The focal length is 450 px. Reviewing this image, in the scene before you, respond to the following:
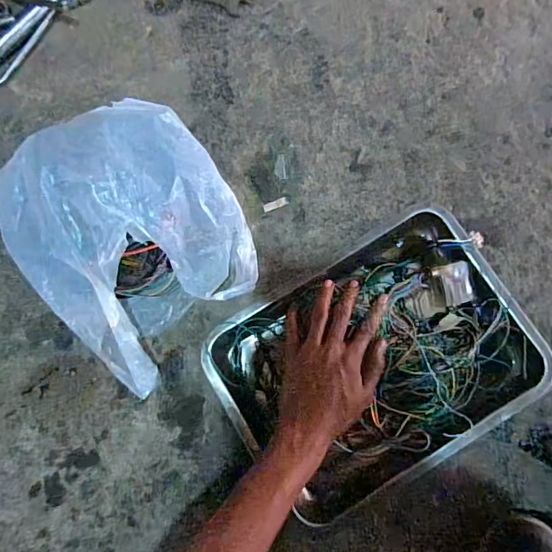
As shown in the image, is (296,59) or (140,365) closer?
(140,365)

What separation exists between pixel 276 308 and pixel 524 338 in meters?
0.289

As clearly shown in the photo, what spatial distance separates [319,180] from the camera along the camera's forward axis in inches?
23.63

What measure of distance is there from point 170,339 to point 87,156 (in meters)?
0.242

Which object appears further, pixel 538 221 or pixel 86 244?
pixel 538 221

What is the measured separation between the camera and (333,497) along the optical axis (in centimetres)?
53.7

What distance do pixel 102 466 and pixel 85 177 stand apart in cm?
35.3

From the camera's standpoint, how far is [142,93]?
24.45 inches

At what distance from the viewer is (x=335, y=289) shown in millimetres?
546

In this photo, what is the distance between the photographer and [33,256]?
1.751ft

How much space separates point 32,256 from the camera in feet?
1.753

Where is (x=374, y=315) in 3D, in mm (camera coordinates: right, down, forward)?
(117, 46, 528)

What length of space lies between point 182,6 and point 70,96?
20.4cm

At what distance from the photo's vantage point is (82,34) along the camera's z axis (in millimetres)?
632

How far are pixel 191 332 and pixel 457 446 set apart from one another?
0.342 meters

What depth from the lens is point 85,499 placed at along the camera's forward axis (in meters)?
0.557

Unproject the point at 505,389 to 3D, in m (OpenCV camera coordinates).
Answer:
(0.267, 0.132, 0.515)

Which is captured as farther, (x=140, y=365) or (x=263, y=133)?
(x=263, y=133)

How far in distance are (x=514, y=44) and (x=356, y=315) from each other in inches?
17.46

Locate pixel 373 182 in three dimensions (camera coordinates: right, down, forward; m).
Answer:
(0.132, -0.127, 0.596)

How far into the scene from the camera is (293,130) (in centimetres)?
60.7
